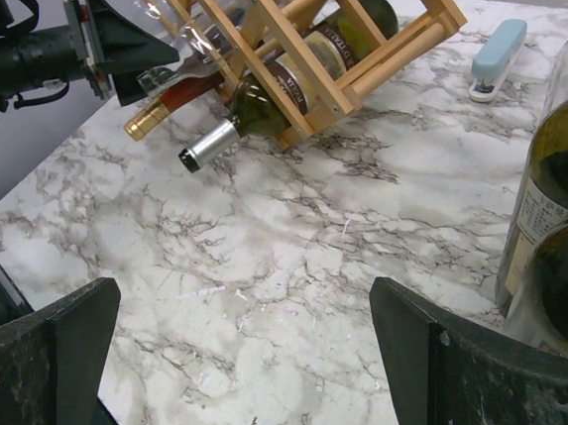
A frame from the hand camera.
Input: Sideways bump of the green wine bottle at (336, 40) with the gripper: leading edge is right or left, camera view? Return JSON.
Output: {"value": "right"}
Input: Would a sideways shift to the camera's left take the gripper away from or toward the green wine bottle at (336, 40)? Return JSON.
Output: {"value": "away from"}
